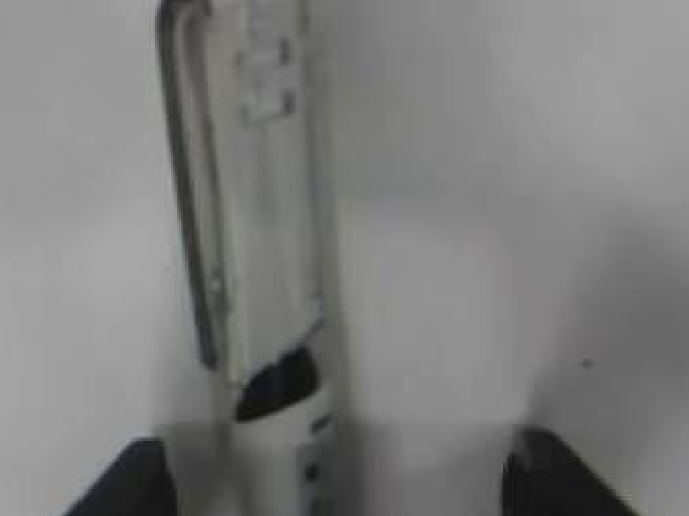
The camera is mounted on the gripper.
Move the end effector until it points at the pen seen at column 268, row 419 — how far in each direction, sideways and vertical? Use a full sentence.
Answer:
In the plane at right angles to the fingers, the tool must move to align with the pen seen at column 268, row 419 by 0.007 meters to the left and 0.012 meters up.
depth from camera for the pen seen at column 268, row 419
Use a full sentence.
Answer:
The camera is separated from the pen seen at column 268, row 419 by 0.109 meters.
